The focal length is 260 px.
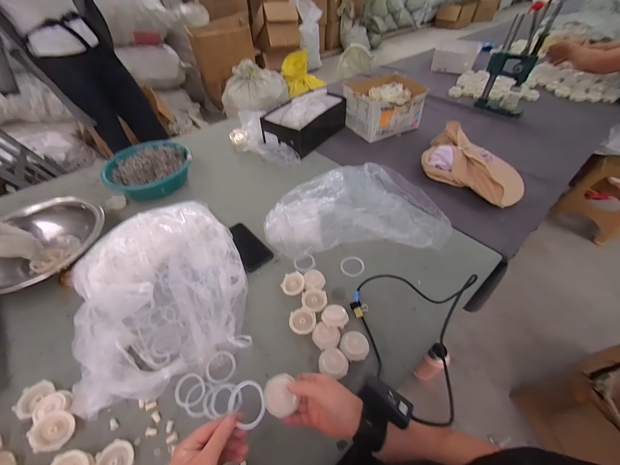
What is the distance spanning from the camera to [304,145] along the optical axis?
94.1cm

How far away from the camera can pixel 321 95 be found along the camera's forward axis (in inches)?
39.06

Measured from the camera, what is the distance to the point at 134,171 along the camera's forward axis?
31.53 inches

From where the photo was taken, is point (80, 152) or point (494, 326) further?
point (80, 152)

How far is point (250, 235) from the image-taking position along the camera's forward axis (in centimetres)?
71.1

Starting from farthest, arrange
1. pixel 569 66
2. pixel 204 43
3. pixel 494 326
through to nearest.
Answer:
pixel 204 43, pixel 569 66, pixel 494 326

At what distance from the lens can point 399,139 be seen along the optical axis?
103.8 cm

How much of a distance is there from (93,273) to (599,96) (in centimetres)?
210.5

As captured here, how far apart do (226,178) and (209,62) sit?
6.537 feet

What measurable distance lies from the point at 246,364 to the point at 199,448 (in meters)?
0.192

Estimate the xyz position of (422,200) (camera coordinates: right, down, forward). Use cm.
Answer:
(32.6, -9.4, 76.4)

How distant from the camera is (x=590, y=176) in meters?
1.630

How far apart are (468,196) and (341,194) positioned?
0.420 meters

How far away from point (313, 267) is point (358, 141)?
0.634 m

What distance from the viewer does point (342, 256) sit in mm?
666

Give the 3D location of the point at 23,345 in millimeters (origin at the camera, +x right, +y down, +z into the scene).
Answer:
(-580, 228, 532)

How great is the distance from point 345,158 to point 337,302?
0.673 m

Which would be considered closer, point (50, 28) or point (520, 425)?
point (520, 425)

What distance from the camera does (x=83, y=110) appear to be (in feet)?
5.059

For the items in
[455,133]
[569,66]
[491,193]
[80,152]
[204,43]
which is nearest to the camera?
[491,193]

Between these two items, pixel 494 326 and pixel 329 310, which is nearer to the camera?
pixel 329 310

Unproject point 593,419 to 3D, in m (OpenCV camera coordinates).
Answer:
(0.784, 0.517, 0.726)

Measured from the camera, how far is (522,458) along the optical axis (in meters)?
0.302
